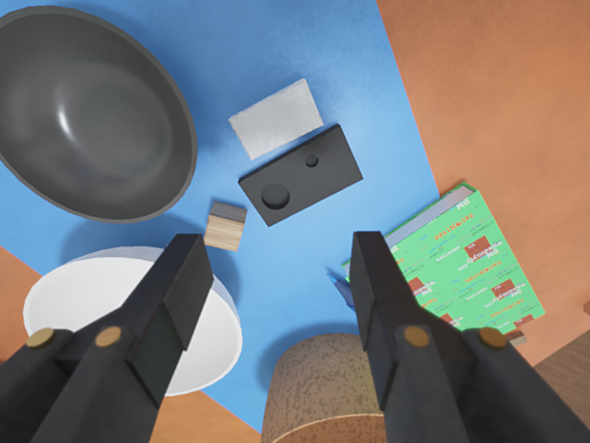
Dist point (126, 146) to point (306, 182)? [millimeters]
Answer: 124
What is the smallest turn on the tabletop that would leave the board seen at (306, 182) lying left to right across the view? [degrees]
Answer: 28
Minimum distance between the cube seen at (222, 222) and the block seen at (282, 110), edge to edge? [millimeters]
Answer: 44
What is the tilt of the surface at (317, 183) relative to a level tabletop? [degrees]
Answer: 0
